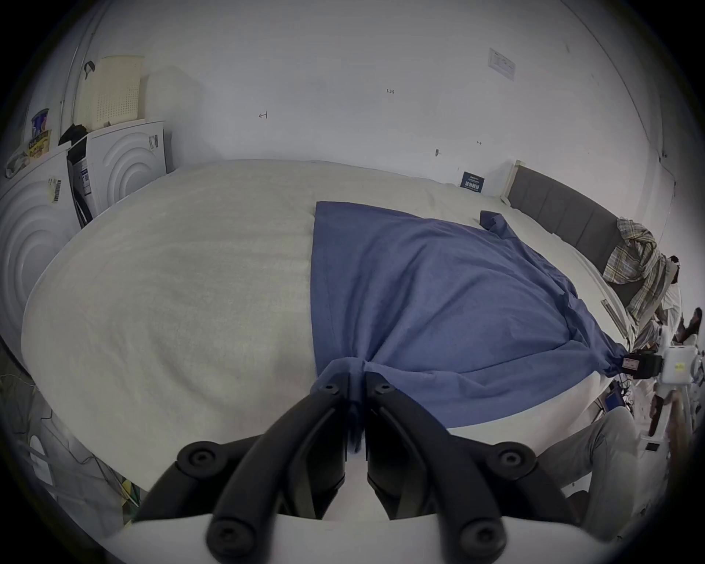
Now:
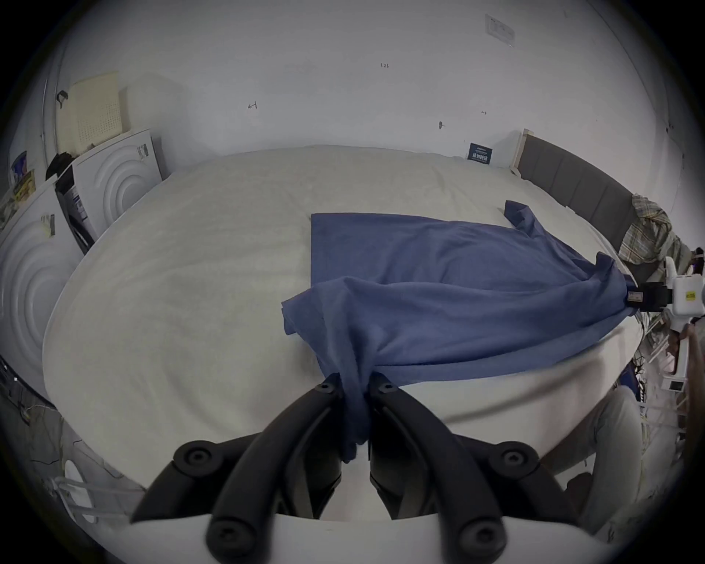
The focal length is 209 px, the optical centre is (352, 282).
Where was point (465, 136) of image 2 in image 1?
[459, 164]
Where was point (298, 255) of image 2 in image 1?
[295, 243]
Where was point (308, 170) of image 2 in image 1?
[309, 179]
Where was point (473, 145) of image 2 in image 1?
[466, 174]
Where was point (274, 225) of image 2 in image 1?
[274, 218]
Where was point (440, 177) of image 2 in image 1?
[432, 197]
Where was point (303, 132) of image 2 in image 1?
[307, 146]
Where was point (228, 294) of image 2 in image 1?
[225, 268]
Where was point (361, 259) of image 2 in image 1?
[353, 251]
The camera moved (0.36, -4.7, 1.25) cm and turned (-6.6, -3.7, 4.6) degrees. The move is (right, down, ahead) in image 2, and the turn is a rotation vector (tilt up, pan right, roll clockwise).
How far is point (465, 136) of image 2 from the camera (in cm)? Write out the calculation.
Same point in image 1: (459, 164)
Lens distortion: too large to triangulate
Depth ≈ 89.1 cm
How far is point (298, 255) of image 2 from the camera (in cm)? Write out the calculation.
Same point in image 1: (295, 243)
Lens distortion: small
Without the rotation = (295, 243) rotated by (6.6, 3.7, -4.6) degrees = (304, 223)
Parallax in y = 223 - 255 = -32 px
Pixels from centre = 223 - 282 = -59 px
Depth = (focal length · move down - pixels from centre · move ahead) / parallax = (209 · (-4.7) - (-59) · 1.25) / (-32) = (-982.3 - (-73.75)) / (-32) = -908.55 / (-32) = 28.4 cm
